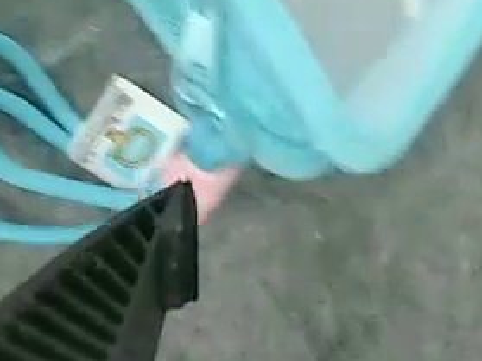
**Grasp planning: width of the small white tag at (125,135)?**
Around 28 mm, I'd say.

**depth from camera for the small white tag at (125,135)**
About 239 mm from the camera.

